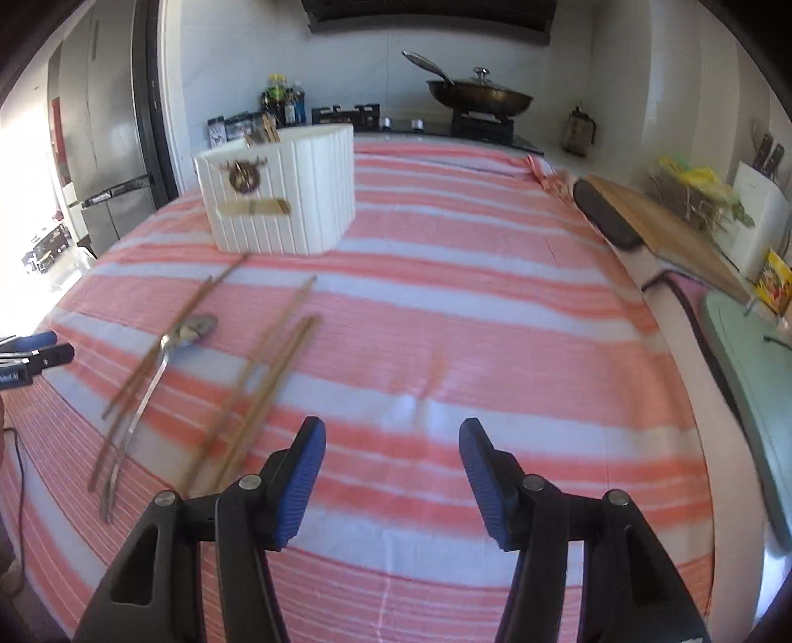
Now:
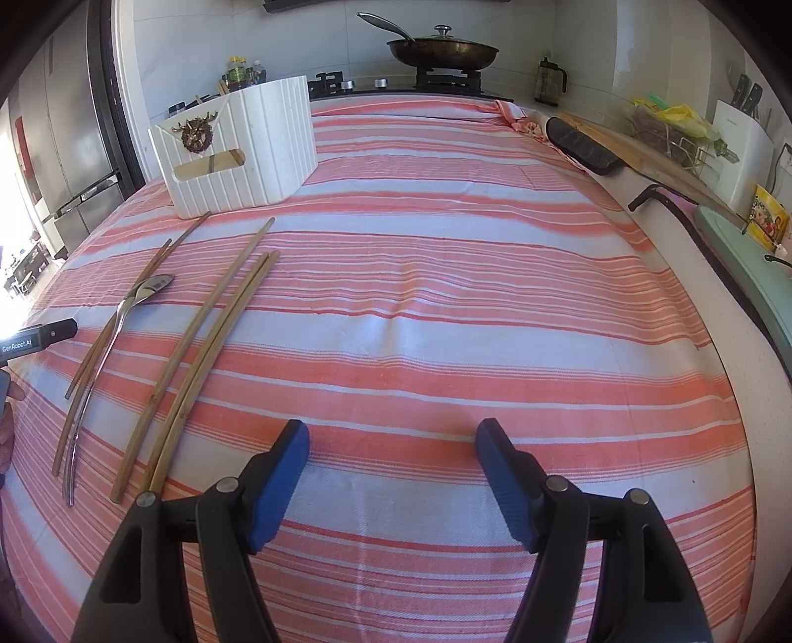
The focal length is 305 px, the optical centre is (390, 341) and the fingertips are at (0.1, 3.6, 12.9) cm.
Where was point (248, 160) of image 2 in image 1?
[294, 211]
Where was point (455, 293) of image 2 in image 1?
[478, 377]
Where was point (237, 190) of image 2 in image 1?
[279, 237]
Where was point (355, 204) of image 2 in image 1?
[393, 272]
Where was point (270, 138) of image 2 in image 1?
[316, 192]
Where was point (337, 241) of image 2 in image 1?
[376, 311]
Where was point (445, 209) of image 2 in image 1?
[475, 287]
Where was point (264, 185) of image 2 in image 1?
[306, 236]
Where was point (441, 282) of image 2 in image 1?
[467, 365]
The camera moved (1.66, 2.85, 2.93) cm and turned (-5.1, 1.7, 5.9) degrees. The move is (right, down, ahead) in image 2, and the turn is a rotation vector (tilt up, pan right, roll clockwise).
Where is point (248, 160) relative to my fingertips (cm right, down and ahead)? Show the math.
In image 1: (294, 211)
Lens distortion: too large to triangulate
Estimated depth: about 22.0 cm
Right of the camera: about -13.0 cm
Down from the camera: about -16.6 cm
Offset = (right, down, depth) - fingertips = (-13.0, -16.6, 22.0) - (0.1, 3.6, 12.9) = (-13.1, -20.2, 9.1) cm
Between the fingers? no
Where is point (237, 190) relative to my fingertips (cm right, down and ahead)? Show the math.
In image 1: (279, 237)
Lens distortion: too large to triangulate
Estimated depth: about 24.4 cm
Right of the camera: about -15.0 cm
Down from the camera: about -14.8 cm
Offset = (right, down, depth) - fingertips = (-15.0, -14.8, 24.4) - (0.1, 3.6, 12.9) = (-15.1, -18.4, 11.5) cm
Between the fingers? no
